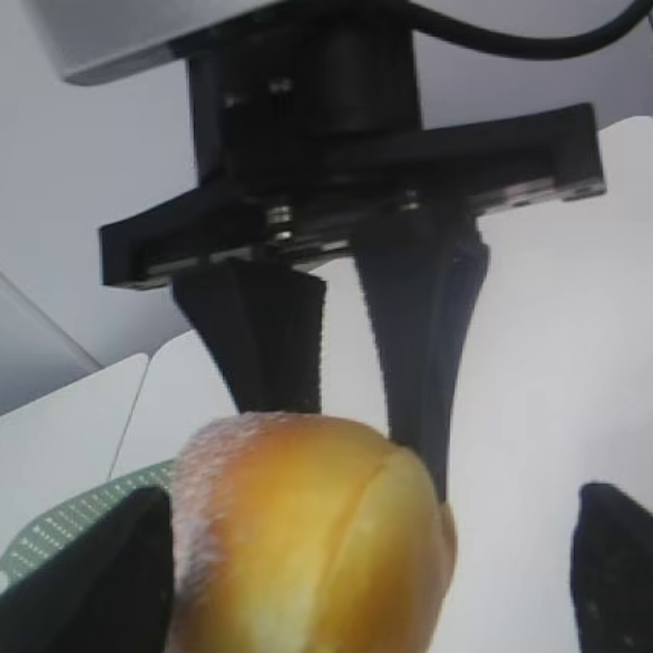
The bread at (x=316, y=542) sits 16 mm from the gripper's fingertips.
